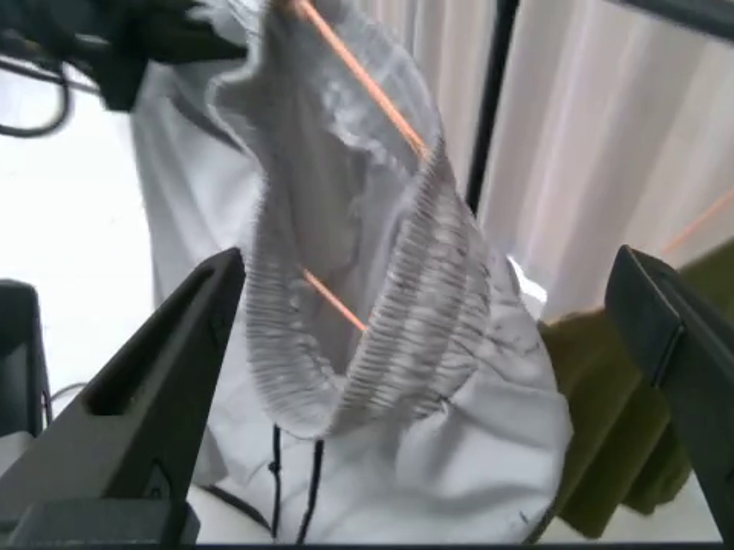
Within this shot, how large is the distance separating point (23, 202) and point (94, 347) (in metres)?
0.97

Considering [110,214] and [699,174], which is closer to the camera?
[699,174]

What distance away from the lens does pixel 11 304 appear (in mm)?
515

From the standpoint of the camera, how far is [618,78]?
1141 mm

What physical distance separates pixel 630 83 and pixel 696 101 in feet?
0.48

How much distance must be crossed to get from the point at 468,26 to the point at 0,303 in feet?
5.01

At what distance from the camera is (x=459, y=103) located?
172.7cm

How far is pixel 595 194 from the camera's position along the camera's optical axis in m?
1.30

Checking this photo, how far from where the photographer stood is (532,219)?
1648 mm

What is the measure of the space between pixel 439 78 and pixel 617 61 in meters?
0.75

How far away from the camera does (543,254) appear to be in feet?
5.29

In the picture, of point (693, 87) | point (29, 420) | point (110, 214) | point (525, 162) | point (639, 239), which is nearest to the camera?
point (29, 420)

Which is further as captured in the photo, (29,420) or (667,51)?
(667,51)

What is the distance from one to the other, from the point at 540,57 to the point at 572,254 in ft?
1.90

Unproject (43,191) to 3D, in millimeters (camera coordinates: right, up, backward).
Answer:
(-1377, 355, -2141)

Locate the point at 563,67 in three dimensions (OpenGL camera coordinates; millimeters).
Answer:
(547, 578, -1343)

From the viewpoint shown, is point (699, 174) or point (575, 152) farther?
point (575, 152)

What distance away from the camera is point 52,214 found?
6.621 feet

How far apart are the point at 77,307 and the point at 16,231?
1.860 ft

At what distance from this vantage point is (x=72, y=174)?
223.8 cm

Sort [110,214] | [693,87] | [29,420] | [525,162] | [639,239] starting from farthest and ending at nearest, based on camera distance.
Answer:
[110,214], [525,162], [639,239], [693,87], [29,420]

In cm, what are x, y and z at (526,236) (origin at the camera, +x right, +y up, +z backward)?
(55.9, 13.7, -170.3)

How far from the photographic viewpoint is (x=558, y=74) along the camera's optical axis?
136.5 centimetres
